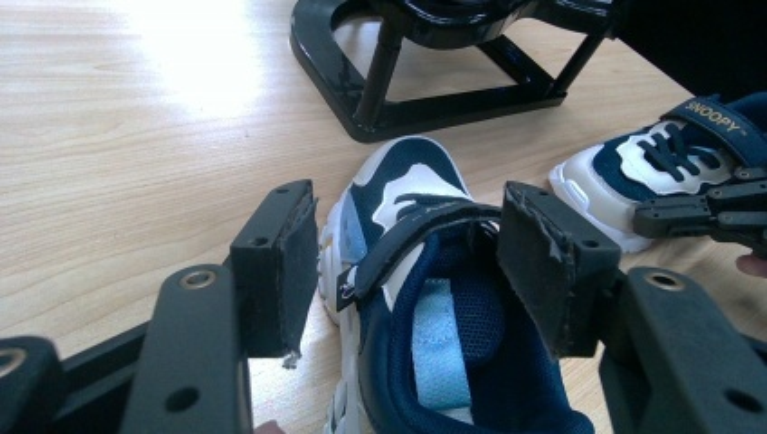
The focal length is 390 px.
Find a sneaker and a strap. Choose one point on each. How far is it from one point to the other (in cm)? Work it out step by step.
Sneaker: at (451, 371), depth ~ 15.2 cm
Strap: at (366, 275), depth ~ 14.8 cm
Offset in the image plane ~ 5.0 cm
Depth offset = 15.2 - 14.8 = 0.4 cm
Distance = sqrt(offset in the image plane**2 + depth offset**2) = sqrt(5.0**2 + 0.4**2) = 5.0 cm
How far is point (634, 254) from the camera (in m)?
0.310
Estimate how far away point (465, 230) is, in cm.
15.8
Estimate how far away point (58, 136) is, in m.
0.232
